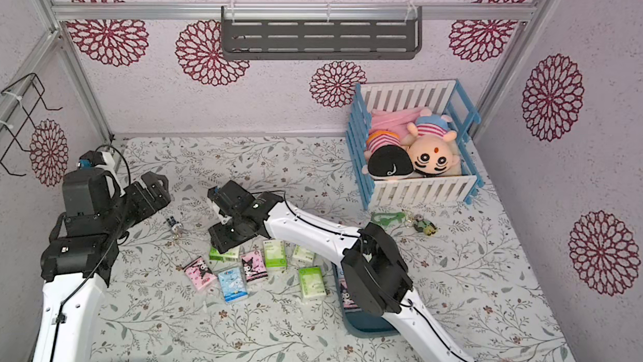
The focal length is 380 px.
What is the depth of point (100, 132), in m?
1.236
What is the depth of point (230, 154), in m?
1.196
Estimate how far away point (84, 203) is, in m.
0.536
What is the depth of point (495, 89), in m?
1.119
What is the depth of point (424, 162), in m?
1.018
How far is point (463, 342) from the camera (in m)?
0.839
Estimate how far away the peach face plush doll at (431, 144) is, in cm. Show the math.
Edge pixels: (431, 113), (431, 176)
Physical size ~ 17.5 cm
Size in pixels = 176 - 113 = 63 px
Distance = focal length * physical size / size in pixels = 380 * 17.5 / 63 = 105.6 cm
